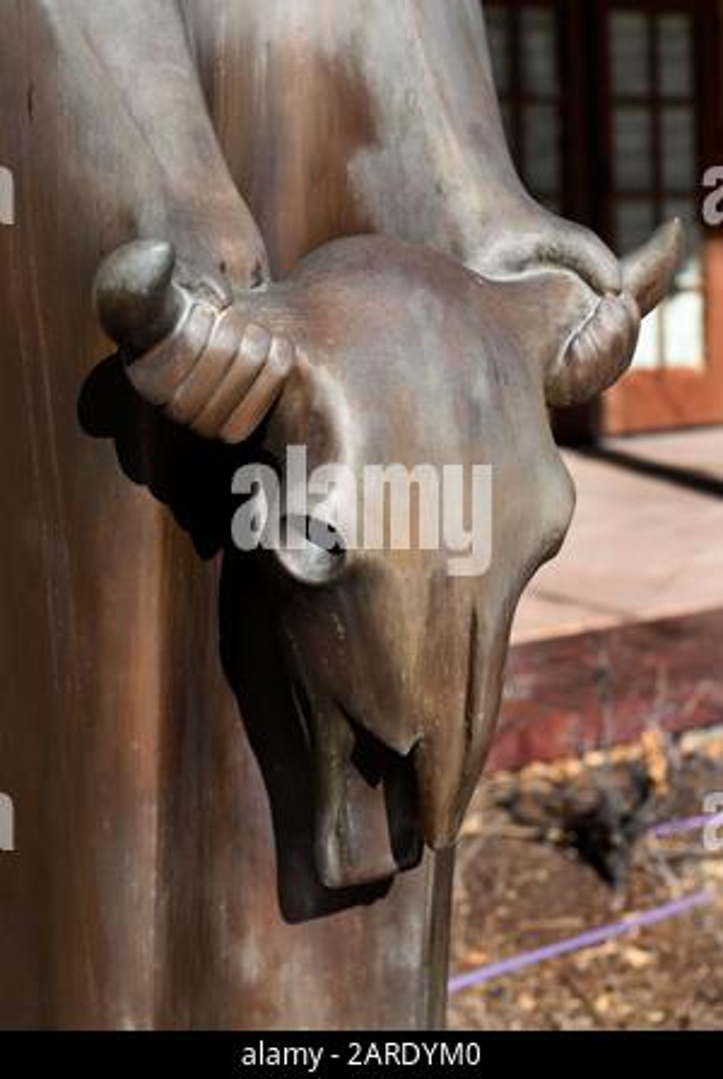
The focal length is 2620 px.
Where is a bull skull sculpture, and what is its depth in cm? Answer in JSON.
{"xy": [410, 410], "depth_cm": 197.1}
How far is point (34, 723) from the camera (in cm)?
232.0
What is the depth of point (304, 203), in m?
2.245
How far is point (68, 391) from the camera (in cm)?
220.8
